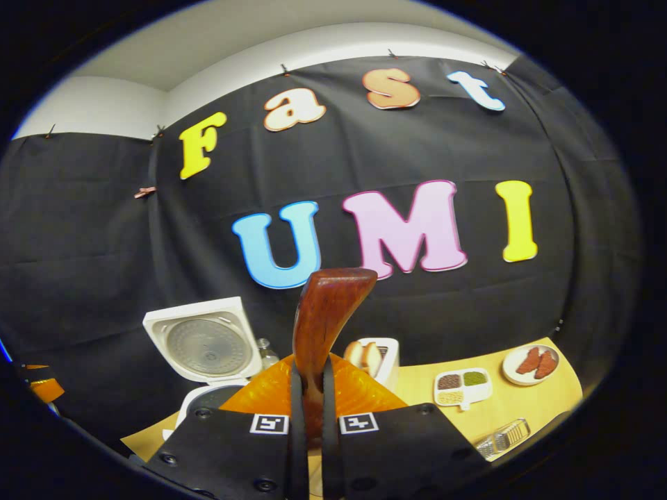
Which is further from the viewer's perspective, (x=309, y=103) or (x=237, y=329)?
(x=309, y=103)

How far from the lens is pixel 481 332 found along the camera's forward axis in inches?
24.18

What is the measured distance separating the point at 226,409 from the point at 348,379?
63mm

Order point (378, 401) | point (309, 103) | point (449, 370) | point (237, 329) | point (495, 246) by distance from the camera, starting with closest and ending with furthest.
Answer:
point (378, 401), point (237, 329), point (449, 370), point (495, 246), point (309, 103)

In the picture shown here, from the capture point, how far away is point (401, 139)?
0.62 m

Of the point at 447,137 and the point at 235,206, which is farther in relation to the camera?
the point at 235,206

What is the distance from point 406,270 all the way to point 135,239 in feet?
3.67

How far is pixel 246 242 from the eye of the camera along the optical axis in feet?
2.48

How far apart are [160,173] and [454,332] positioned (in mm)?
1386

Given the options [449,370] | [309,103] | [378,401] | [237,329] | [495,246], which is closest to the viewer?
[378,401]

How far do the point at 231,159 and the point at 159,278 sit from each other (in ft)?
2.11

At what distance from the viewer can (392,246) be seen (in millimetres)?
674

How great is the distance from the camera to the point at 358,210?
0.69 m

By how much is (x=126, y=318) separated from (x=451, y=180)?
1.53m

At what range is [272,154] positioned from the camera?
72.6 cm

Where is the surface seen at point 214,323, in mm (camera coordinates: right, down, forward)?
(-245, 174, 391)

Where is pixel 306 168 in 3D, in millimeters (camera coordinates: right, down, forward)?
(-86, -317, 709)

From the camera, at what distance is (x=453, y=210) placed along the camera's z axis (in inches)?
23.98

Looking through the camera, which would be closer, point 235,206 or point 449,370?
point 449,370

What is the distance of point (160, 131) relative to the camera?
0.70m

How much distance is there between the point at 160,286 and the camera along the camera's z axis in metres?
0.72

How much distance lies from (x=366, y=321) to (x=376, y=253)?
0.27 meters

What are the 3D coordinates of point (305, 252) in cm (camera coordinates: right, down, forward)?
(-9.4, 0.9, 74.3)
